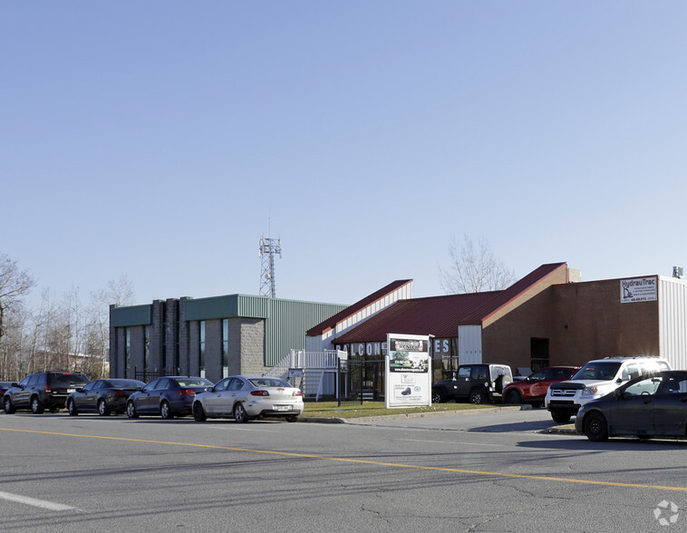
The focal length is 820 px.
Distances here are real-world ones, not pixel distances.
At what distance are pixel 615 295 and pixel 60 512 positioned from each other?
3423 cm

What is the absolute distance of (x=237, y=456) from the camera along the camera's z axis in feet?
45.1

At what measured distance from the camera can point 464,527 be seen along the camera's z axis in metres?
7.64

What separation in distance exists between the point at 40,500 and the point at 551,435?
13.0 meters

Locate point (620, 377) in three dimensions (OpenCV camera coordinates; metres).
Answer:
(7.64, 3.06, 22.67)

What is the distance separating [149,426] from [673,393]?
13495 mm

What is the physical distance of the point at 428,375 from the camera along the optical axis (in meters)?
30.8

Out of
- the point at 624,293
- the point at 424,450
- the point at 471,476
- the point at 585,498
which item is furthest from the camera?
the point at 624,293

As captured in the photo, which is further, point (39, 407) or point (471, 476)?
point (39, 407)

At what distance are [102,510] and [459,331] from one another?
31.2 m

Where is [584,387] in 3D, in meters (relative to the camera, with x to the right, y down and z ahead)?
(6.44, 3.24, 21.98)

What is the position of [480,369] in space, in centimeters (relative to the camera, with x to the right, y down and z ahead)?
(551, 413, 3300)

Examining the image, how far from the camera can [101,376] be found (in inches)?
2616

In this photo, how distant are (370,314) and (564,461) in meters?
33.4

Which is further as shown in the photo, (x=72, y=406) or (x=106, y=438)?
(x=72, y=406)

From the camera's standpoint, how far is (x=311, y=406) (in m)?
31.2

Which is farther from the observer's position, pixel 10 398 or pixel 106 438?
pixel 10 398

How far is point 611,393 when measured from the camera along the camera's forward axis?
56.1 ft

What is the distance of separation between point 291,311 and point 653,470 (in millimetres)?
40337

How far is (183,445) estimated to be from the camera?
627 inches

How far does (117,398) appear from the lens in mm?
30141

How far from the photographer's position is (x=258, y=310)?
4866 centimetres

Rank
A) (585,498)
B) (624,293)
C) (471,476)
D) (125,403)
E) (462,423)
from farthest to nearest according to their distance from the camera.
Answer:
(624,293), (125,403), (462,423), (471,476), (585,498)
